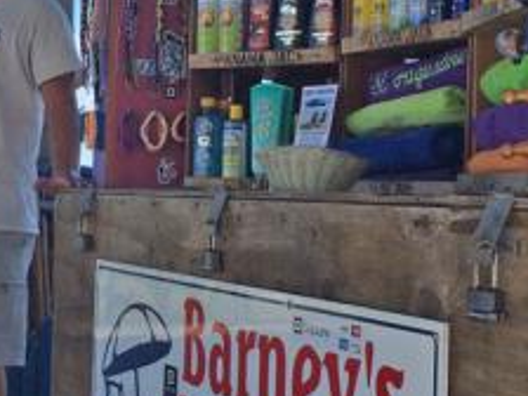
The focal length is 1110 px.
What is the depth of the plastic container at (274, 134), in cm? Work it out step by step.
Opposite edges: (262, 78), (262, 176)
Actual size ≈ 23.1 cm
Size in the image = 176 - 78 = 98 px
Depth = focal length · actual size / size in the image = 1110 · 23.1 / 98 = 261.6 cm
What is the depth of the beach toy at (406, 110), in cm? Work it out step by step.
Opposite edges: (346, 118), (467, 104)
Actual size ≈ 25.3 cm
Size in the image = √((467 - 346)² + (118 - 104)²) = 122 px
Depth = focal length · actual size / size in the image = 1110 · 25.3 / 122 = 230.2 cm
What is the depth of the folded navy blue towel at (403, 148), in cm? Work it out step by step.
Opposite edges: (341, 148), (464, 139)
Actual size ≈ 24.4 cm
Size in the image = √((464 - 341)² + (148 - 139)²) = 123 px
Depth = focal length · actual size / size in the image = 1110 · 24.4 / 123 = 220.2 cm
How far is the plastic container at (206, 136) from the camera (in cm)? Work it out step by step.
Opposite edges: (209, 95), (204, 177)
Actual size ≈ 20.6 cm
Size in the image = √((209 - 204)² + (177 - 95)²) = 82 px
Depth = focal length · actual size / size in the image = 1110 · 20.6 / 82 = 278.9 cm
